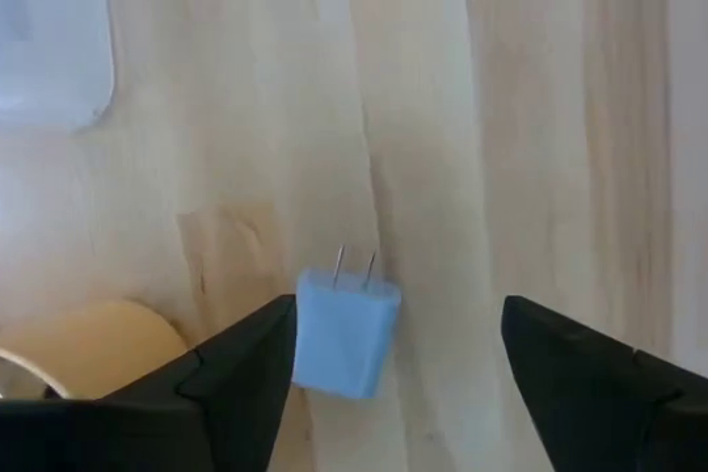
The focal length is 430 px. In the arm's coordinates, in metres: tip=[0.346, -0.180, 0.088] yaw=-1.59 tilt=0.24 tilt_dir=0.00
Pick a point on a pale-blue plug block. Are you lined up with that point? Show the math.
Pale-blue plug block: pixel (348, 333)
Going straight down, the gripper lands at: (387, 264)
Error right in the image ≈ -0.017 m
Error up in the image ≈ -0.024 m
Image right, in the arm's axes = (cos(yaw), sin(yaw)) = (cos(-1.59), sin(-1.59)) = (-0.019, -1.000)
Image up, in the arm's axes = (-sin(yaw), cos(yaw)) = (1.000, -0.019)
Move = error right × image right + error up × image up = -0.017 × (-0.019, -1.000) + (-0.024) × (1.000, -0.019) = (-0.024, 0.017) m
Goal = tip + move = (0.346, -0.180) + (-0.024, 0.017) = (0.322, -0.163) m
Length of the move = √((-0.024)² + 0.017²) = 0.029 m
Lined up (within 0.02 m)? 0.029 ≥ 0.02, so no
